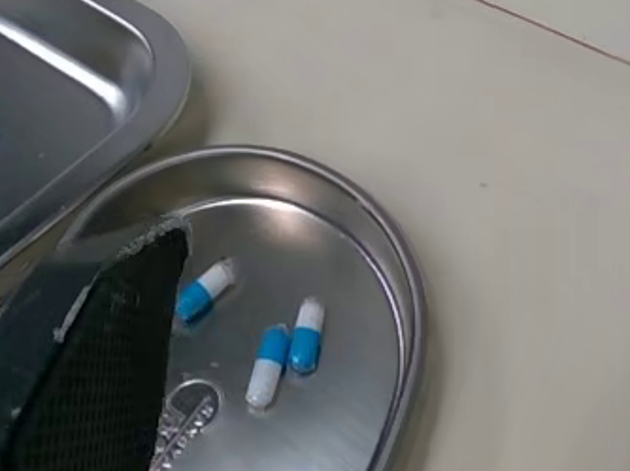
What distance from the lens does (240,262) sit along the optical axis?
222 millimetres

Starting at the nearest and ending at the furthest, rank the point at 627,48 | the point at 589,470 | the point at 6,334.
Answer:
the point at 6,334
the point at 589,470
the point at 627,48

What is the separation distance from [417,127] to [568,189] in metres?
0.055

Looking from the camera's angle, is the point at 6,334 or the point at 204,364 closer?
the point at 6,334

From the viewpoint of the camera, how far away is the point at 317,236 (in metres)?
0.218

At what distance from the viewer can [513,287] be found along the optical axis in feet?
0.693

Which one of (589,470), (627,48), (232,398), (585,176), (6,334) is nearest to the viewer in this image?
(6,334)

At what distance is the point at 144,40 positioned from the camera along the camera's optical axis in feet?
0.839

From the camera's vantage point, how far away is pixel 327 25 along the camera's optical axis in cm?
28.3

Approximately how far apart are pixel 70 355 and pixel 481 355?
15.0cm

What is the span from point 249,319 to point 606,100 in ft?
0.483

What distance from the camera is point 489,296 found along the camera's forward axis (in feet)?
0.689

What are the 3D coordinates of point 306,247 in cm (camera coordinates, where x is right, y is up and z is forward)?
(-0.2, -0.3, 21.8)

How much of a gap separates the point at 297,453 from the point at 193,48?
0.159 m

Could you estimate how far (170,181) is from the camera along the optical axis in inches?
8.93

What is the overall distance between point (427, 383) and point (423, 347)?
0.050 feet

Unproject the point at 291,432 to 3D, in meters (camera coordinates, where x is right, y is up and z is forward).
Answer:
(-0.006, -0.051, 0.194)

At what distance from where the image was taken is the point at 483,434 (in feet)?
0.615

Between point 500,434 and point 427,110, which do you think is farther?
point 427,110

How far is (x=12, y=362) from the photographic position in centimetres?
6.6

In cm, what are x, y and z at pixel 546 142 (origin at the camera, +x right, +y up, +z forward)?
(7.9, 3.2, 24.3)

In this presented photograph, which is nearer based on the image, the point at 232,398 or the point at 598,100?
the point at 232,398

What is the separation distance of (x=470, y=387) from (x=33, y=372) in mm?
148
